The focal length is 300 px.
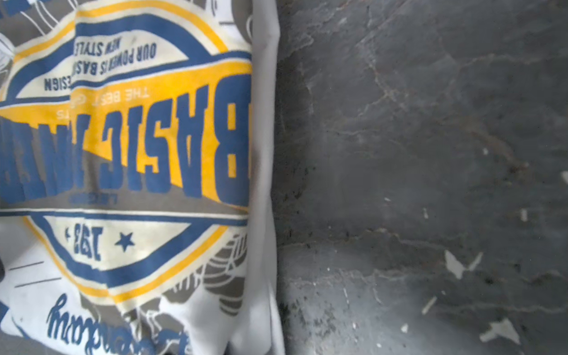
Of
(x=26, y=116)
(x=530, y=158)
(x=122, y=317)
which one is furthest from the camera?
(x=26, y=116)

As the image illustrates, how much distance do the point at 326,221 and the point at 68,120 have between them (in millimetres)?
139

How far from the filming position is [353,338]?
12.6 cm

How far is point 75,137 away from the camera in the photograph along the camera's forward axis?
14.9 centimetres

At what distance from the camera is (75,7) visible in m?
0.16

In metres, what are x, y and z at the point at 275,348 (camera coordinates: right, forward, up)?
(-0.004, 0.123, -0.067)

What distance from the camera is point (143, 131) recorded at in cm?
13.1

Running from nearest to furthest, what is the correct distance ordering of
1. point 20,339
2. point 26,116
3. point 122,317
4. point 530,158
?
point 530,158
point 122,317
point 26,116
point 20,339

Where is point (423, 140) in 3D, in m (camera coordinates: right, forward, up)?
(0.053, 0.119, 0.013)

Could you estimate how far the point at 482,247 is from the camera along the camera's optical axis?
4.26 inches

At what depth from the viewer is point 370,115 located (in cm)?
12.8

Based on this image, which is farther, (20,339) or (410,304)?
(20,339)

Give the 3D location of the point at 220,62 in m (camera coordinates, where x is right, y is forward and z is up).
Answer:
(-0.024, 0.119, 0.041)

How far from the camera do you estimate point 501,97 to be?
0.356ft

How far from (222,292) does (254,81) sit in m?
0.07

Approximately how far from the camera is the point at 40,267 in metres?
0.16

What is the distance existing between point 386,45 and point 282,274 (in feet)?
0.34

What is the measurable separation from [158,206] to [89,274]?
0.05 m

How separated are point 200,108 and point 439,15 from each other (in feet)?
0.31

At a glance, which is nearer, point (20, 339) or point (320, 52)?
point (320, 52)

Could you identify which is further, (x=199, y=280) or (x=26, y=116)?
(x=26, y=116)

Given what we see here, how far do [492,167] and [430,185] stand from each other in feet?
0.07

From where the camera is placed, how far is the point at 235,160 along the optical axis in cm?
11.2
